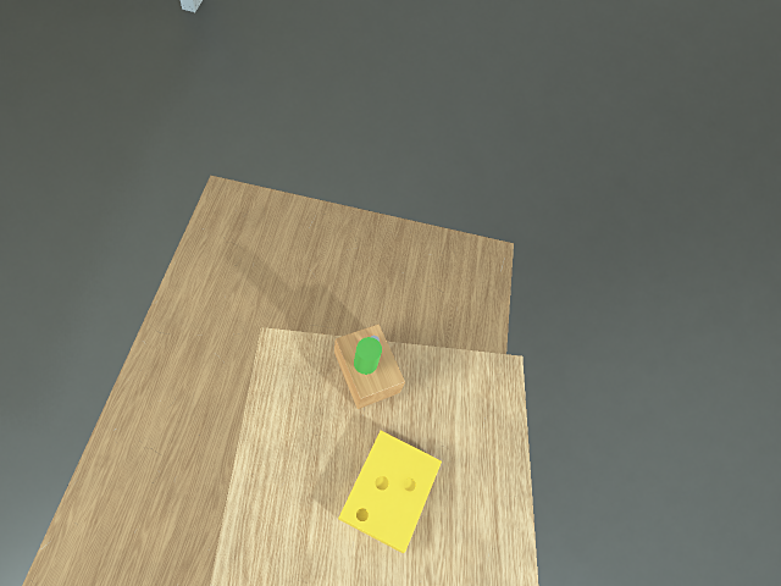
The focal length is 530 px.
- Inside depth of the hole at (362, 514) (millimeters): 7
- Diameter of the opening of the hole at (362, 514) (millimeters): 17
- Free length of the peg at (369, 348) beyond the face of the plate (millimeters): 55
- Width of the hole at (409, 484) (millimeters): 18
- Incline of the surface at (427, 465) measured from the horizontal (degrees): 0
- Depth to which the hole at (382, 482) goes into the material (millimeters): 5
